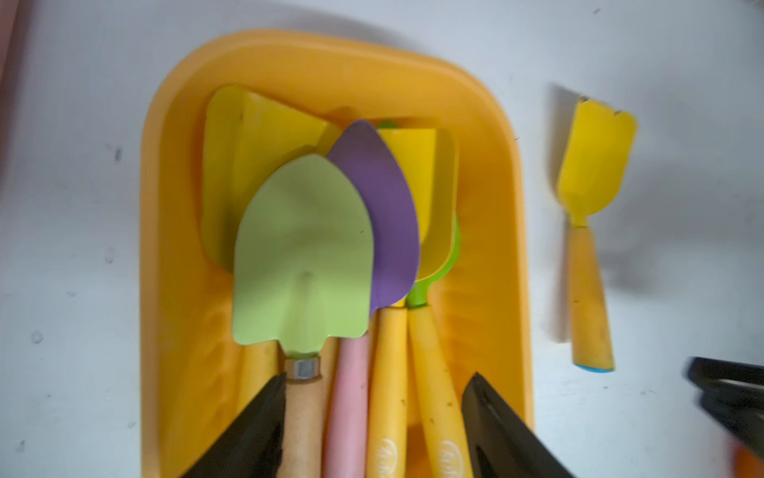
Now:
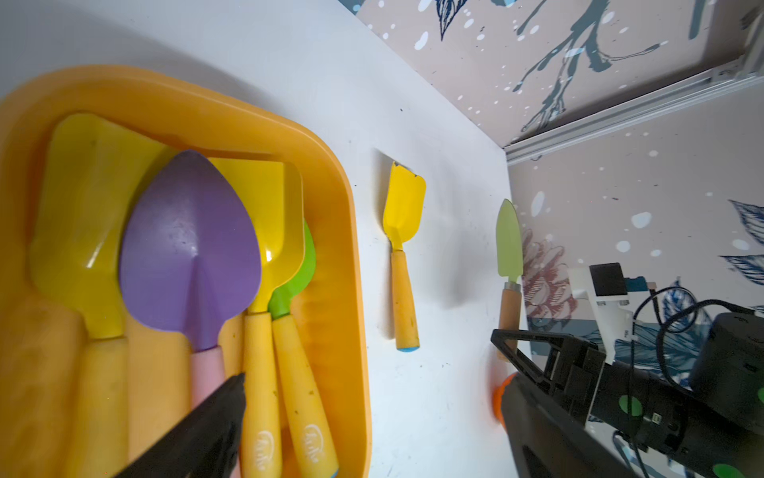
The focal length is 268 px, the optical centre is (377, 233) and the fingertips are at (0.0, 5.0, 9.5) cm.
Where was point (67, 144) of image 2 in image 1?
[218, 121]
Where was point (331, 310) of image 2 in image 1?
[481, 305]
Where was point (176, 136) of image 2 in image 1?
[316, 102]
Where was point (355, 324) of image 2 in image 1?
[517, 329]
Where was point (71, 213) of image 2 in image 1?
[228, 193]
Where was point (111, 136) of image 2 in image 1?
[255, 109]
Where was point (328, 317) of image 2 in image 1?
[476, 315]
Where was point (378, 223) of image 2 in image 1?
[549, 188]
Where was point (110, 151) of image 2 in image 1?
[254, 124]
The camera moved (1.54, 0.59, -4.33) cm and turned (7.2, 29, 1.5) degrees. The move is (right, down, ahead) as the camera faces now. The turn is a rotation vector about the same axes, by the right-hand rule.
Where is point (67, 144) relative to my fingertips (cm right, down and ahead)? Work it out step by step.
Same point in image 1: (218, 121)
Lens distortion: small
With the camera's turn undone = (218, 121) rotated by (-7.2, -29, -1.5) degrees = (-61, 108)
Parallax in x = -61 - 67 = -128 px
Pixels from centre = -61 - 377 = -438 px
Depth = (focal length * move right - pixels from centre * move ahead) / parallax = (268 * 1.54 - (-438) * (-4.33)) / (-128) = (412.72 - 1896.54) / (-128) = -1483.82 / (-128) = 11.6 cm
Right of the camera ≈ -13.5 cm
Down from the camera ≈ -3.6 cm
From the fingertips = (right, down, depth) - fingertips = (-13.5, -3.6, 11.6) - (0.0, 5.0, 9.5) = (-13.5, -8.6, 2.1) cm
Between the fingers? no
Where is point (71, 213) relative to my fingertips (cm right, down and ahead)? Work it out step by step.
Same point in image 1: (228, 193)
Lens distortion: small
With the camera's turn undone = (228, 193) rotated by (-7.2, -29, -1.5) degrees = (-49, 222)
Parallax in x = -49 - 71 = -120 px
Pixels from centre = -49 - 377 = -426 px
Depth = (focal length * move right - pixels from centre * move ahead) / parallax = (268 * 1.54 - (-426) * (-4.33)) / (-120) = (412.72 - 1844.58) / (-120) = -1431.86 / (-120) = 11.9 cm
Right of the camera = (x - centre x) * depth / focal length = (71 - 377) * 11.9 / 268 = -13.6 cm
Down from the camera = (y - centre y) * depth / focal length = (213 - 233) * 11.9 / 268 = -0.9 cm
From the fingertips = (right, down, depth) - fingertips = (-13.6, -0.9, 11.9) - (0.0, 5.0, 9.5) = (-13.6, -5.9, 2.4) cm
Between the fingers? no
